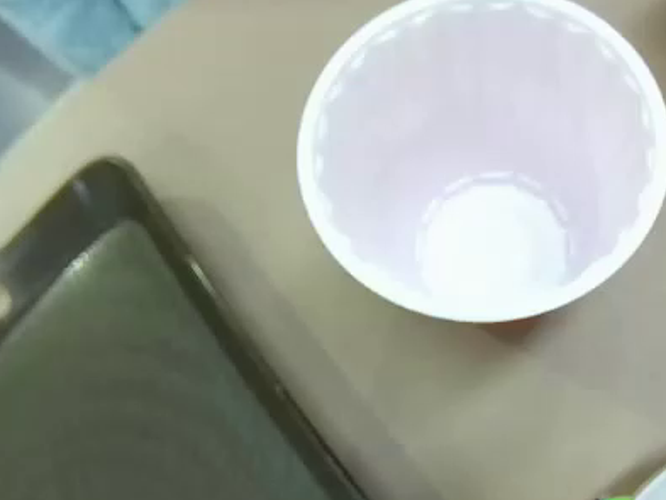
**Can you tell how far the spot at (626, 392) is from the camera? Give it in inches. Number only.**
8.7

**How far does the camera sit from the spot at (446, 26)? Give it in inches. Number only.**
7.0

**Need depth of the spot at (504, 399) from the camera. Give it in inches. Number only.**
9.2

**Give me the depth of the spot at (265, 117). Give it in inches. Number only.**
11.9

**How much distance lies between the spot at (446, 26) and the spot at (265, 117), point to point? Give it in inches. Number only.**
5.6

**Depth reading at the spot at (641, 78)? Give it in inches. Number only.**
5.9

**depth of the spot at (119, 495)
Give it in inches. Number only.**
10.4

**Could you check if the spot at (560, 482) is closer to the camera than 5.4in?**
No.

